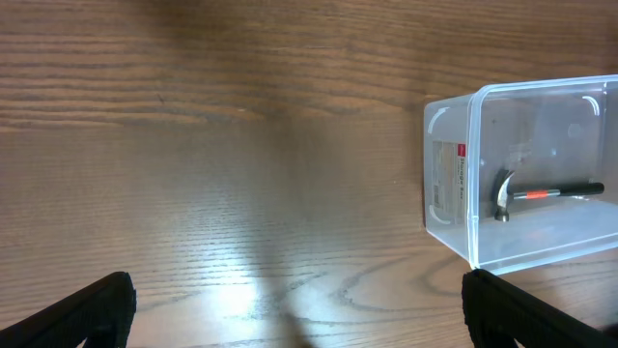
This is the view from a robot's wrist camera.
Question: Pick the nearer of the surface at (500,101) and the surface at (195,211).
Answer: That would be the surface at (195,211).

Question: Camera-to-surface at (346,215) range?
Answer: Roughly 0.369 m.

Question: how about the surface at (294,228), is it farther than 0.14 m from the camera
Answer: Yes.

